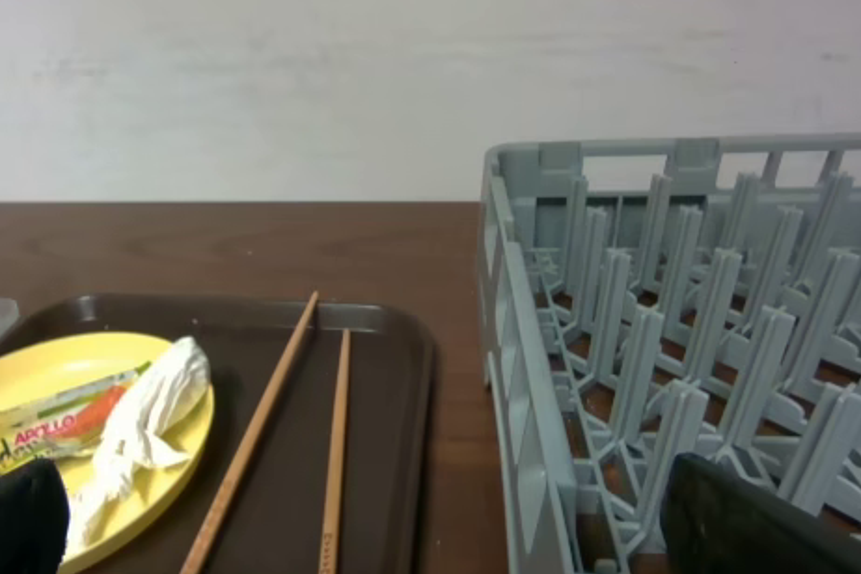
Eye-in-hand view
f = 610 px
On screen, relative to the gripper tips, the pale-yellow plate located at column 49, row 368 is higher.
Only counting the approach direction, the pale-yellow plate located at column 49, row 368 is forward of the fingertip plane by 25.5 cm.
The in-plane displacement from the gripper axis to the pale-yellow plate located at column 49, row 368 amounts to 19.4 cm left and 13.3 cm down.
